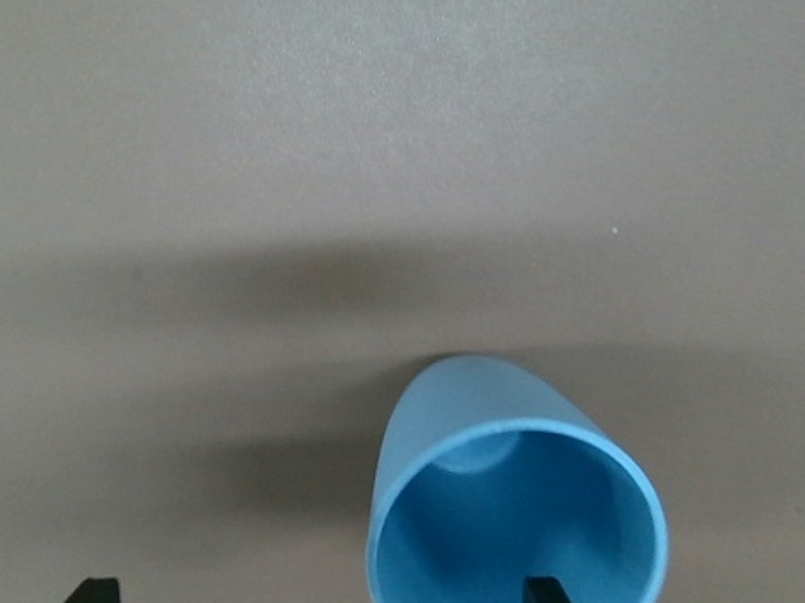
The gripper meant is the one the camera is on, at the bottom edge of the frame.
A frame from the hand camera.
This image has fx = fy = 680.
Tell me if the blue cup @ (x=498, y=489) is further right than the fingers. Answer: yes
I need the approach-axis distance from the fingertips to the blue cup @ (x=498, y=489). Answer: 0.107 m forward.
